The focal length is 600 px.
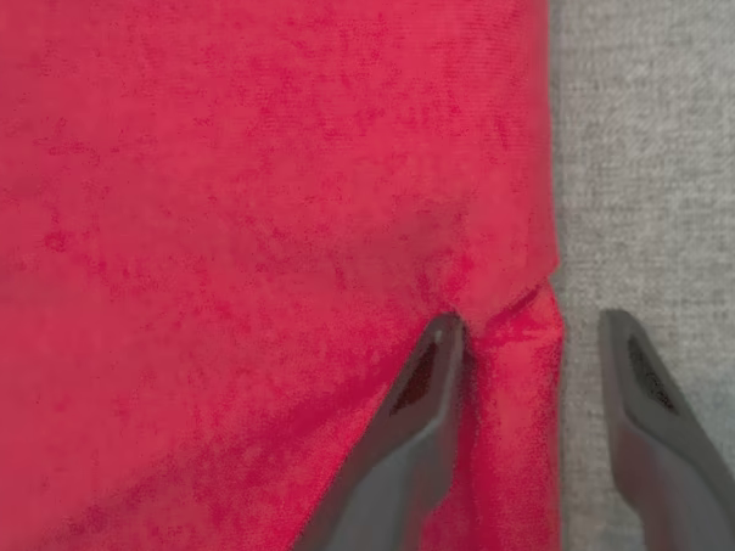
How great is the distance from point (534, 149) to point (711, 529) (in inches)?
2.58

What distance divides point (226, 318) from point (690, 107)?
89 mm

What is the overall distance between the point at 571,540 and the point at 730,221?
5.9 cm

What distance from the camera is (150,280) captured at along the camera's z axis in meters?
0.12

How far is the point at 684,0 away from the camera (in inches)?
3.57

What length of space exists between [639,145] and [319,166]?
5.7 centimetres

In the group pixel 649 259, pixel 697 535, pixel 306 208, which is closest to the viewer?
pixel 697 535

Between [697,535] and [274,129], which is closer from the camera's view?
[697,535]

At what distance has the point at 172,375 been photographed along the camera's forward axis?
0.12 m

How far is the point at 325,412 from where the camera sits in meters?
0.11

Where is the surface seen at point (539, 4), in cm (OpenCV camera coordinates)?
(2.9, -4.7, 10.0)

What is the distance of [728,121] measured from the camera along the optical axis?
87 millimetres

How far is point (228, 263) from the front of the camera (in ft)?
0.39

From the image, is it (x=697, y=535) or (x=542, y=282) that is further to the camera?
(x=542, y=282)

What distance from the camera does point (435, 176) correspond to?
0.11 meters

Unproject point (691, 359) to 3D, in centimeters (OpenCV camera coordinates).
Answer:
(5.1, 1.3, 8.7)

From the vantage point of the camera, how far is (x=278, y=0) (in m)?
0.12

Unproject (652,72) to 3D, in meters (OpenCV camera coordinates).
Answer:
(0.047, -0.034, 0.092)

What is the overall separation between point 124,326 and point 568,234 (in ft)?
0.27

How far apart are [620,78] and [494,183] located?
0.03 meters

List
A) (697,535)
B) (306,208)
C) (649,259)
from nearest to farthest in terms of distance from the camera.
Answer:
(697,535) < (649,259) < (306,208)

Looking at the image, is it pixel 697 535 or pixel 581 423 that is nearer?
pixel 697 535

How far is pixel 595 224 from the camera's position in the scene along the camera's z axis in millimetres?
94
